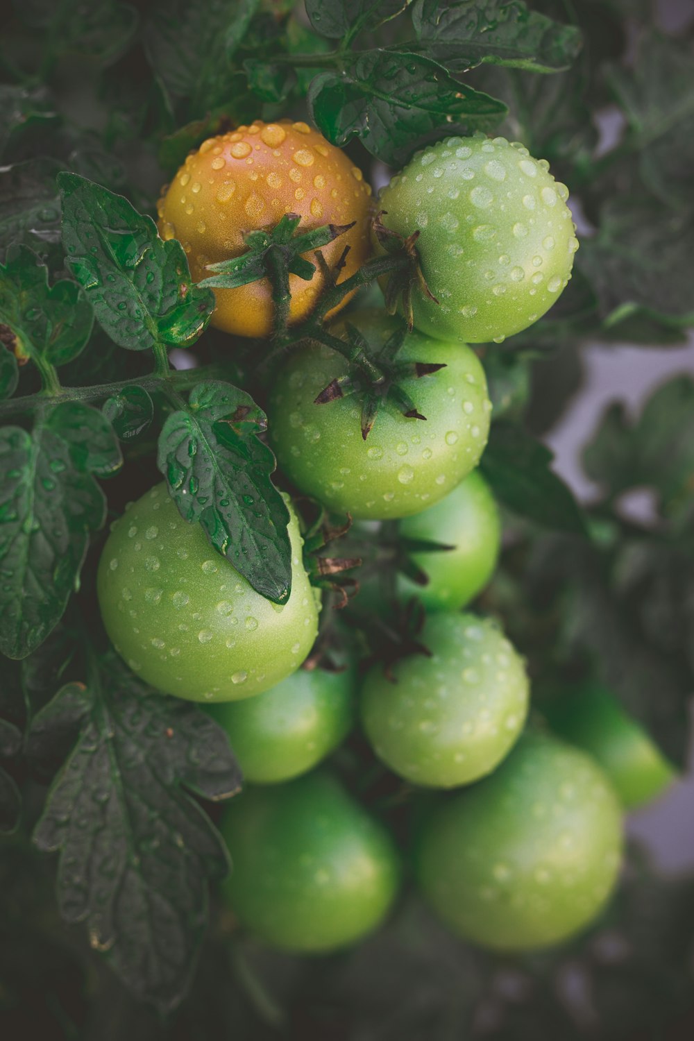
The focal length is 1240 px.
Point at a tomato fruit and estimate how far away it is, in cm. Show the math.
Location: (197, 608)
Edge pixels: (105, 545), (293, 670)
Span in the image = sqrt((293 - 105)^2 + (670 - 545)^2) = 226 px
Physical span ≈ 4.6 cm
Depth = focal length * physical span / span in the image = 1240 * 4.6 / 226 = 25.2 cm
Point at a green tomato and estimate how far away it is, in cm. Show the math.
Location: (392, 438)
Edge pixels: (270, 438), (488, 416)
Span in the image = sqrt((488 - 270)^2 + (438 - 416)^2) = 219 px
Physical span ≈ 4.6 cm
Depth = focal length * physical span / span in the image = 1240 * 4.6 / 219 = 26.0 cm
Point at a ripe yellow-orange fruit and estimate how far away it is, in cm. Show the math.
Location: (260, 201)
Edge pixels: (189, 259), (345, 157)
Span in the image = sqrt((345 - 189)^2 + (259 - 157)^2) = 186 px
Physical span ≈ 3.8 cm
Depth = focal length * physical span / span in the image = 1240 * 3.8 / 186 = 25.3 cm
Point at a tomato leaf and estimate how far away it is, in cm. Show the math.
Location: (137, 826)
Edge pixels: (112, 654), (162, 1010)
Span in the image = sqrt((162 - 112)^2 + (1010 - 654)^2) = 359 px
Physical span ≈ 8.4 cm
Depth = focal length * physical span / span in the image = 1240 * 8.4 / 359 = 29.0 cm
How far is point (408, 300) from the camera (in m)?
0.25
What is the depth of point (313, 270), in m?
0.24
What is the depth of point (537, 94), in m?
0.34
